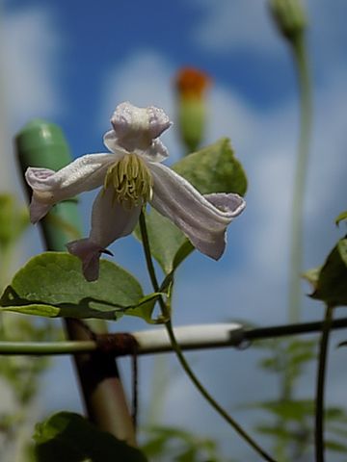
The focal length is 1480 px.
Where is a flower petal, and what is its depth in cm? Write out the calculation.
Location: (103, 231)
Opposite edges: (83, 273), (119, 203)
Apparent span = sqrt((119 - 83)^2 + (273 - 203)^2) = 79 px
Real span ≈ 1.6 cm
Distance from the camera = focal length * real span / apparent span = 1480 * 1.6 / 79 = 30.0 cm
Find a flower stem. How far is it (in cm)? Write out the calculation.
Location: (300, 181)
Opposite edges: (294, 321), (302, 37)
Apparent span = sqrt((302 - 294)^2 + (321 - 37)^2) = 284 px
Real span ≈ 13.7 cm
Distance from the camera = focal length * real span / apparent span = 1480 * 13.7 / 284 = 71.4 cm
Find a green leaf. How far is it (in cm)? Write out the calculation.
Location: (206, 181)
Opposite edges: (155, 258), (229, 141)
Apparent span = sqrt((229 - 155)^2 + (258 - 141)^2) = 138 px
Real span ≈ 3.2 cm
Distance from the camera = focal length * real span / apparent span = 1480 * 3.2 / 138 = 34.3 cm
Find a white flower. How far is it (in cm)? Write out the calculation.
Location: (133, 189)
Opposite edges: (27, 171), (243, 208)
Apparent span = sqrt((243 - 27)^2 + (208 - 171)^2) = 219 px
Real span ≈ 4.5 cm
Distance from the camera = focal length * real span / apparent span = 1480 * 4.5 / 219 = 30.4 cm
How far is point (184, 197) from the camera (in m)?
0.300
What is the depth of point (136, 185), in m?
0.305
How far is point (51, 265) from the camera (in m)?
0.312
